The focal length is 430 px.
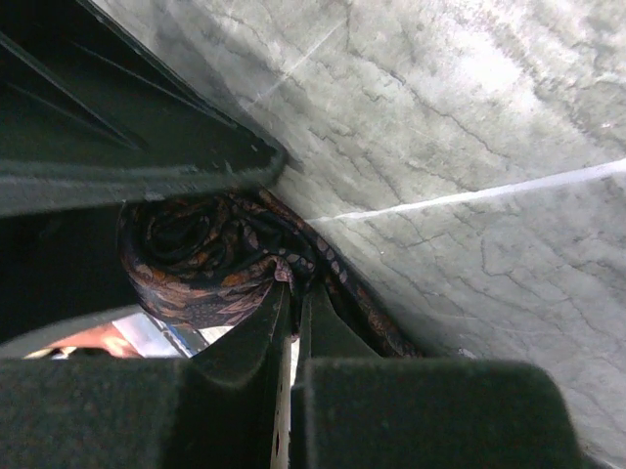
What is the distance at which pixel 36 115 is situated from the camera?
3.85 inches

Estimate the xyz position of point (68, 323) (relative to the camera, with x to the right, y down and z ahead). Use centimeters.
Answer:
(-8.6, 3.1, 14.9)

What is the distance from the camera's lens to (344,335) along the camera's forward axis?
92 mm

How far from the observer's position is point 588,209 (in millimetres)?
72

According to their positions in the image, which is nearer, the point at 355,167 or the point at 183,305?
the point at 355,167

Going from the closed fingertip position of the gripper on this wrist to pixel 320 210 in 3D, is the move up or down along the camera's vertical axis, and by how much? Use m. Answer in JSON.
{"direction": "up", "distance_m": 0.025}

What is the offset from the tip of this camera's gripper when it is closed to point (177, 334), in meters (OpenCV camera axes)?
(-0.123, 0.076, 0.250)

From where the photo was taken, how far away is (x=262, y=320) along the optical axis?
10.0 centimetres

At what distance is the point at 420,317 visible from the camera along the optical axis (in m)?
0.124

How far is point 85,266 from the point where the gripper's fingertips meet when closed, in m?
0.082

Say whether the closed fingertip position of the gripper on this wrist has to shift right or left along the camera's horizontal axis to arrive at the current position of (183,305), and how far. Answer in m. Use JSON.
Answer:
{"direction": "left", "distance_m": 0.039}

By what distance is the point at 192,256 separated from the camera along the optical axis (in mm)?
136

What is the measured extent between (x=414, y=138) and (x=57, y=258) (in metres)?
0.140

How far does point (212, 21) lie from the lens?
0.110 m

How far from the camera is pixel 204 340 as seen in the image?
1.148 feet

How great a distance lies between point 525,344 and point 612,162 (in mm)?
53

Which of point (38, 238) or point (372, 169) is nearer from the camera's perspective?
point (372, 169)

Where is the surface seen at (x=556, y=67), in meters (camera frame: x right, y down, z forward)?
(0.037, -0.025, 0.063)

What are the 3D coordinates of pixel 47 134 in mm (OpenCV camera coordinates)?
(-60, -23, 96)

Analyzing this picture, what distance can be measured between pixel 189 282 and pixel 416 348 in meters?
0.075

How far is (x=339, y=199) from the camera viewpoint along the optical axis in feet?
0.386

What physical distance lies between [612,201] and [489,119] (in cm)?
2.4

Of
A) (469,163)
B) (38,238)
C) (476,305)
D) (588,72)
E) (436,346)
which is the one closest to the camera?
(588,72)

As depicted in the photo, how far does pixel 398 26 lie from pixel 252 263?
0.272ft

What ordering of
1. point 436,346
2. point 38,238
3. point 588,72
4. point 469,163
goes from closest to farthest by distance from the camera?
point 588,72 → point 469,163 → point 436,346 → point 38,238

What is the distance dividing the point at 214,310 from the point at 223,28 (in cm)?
8.6
